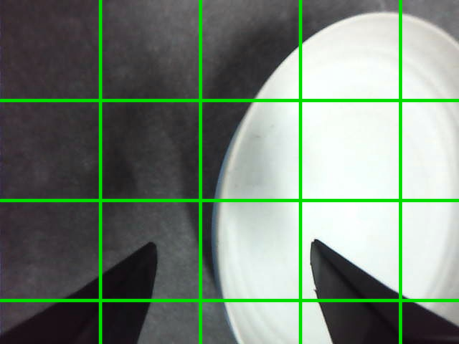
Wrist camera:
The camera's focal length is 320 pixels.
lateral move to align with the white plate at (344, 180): 63 millimeters to the right
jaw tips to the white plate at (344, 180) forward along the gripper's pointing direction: 72 millimeters
